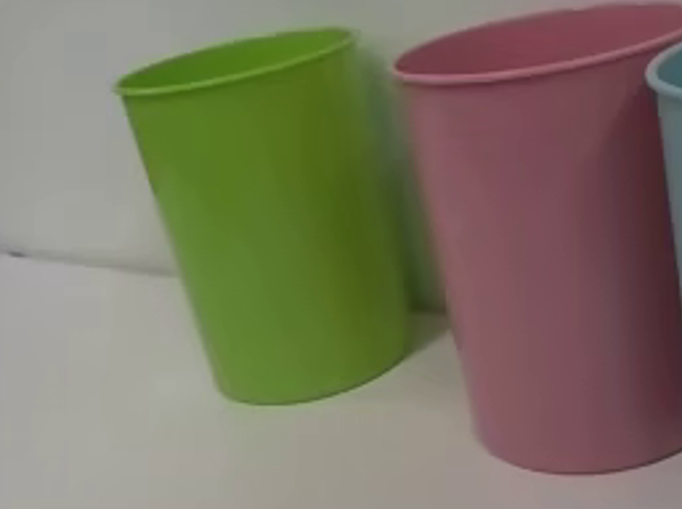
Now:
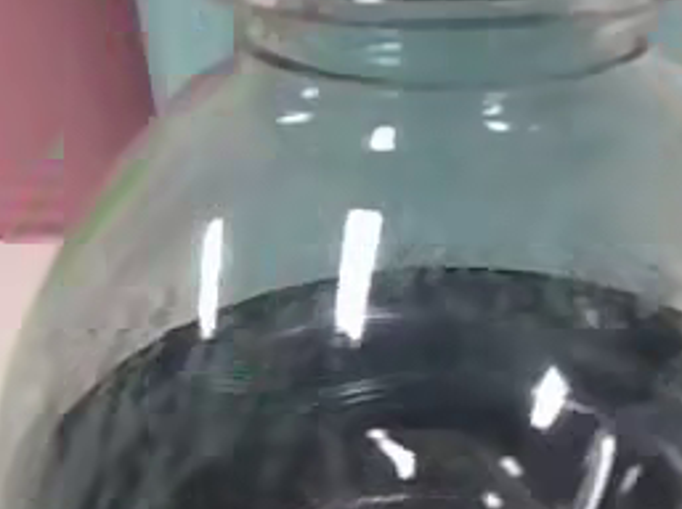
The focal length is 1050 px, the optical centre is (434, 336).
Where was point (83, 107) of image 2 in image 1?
[630, 393]
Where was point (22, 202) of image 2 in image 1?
[585, 452]
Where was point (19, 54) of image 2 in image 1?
[594, 364]
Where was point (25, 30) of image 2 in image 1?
[599, 350]
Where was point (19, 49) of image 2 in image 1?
[594, 361]
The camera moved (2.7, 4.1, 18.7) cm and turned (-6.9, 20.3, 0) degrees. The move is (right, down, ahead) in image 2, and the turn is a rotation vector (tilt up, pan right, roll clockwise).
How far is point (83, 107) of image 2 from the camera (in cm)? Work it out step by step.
Same point in image 1: (630, 393)
Lens distortion: small
Without the rotation = (630, 393) rotated by (6.9, -20.3, 0) degrees = (254, 265)
Shift in x = 254 - 83 = 171 px
Pixels from centre = 254 - 434 = -180 px
Depth = (focal length * move right - pixels from centre * move ahead) / shift = (1050 * 2.7 - (-180) * 18.7) / 171 = (2835 - (-3366)) / 171 = 6201 / 171 = 36.3 cm
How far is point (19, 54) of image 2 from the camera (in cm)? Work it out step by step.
Same point in image 1: (594, 364)
Lens distortion: small
Without the rotation = (594, 364) rotated by (6.9, -20.3, 0) degrees = (217, 236)
Shift in x = 217 - 19 = 198 px
Pixels from centre = 217 - 434 = -217 px
Depth = (focal length * move right - pixels from centre * move ahead) / shift = (1050 * 2.7 - (-217) * 18.7) / 198 = (2835 - (-4057.9)) / 198 = 6892.9 / 198 = 34.8 cm
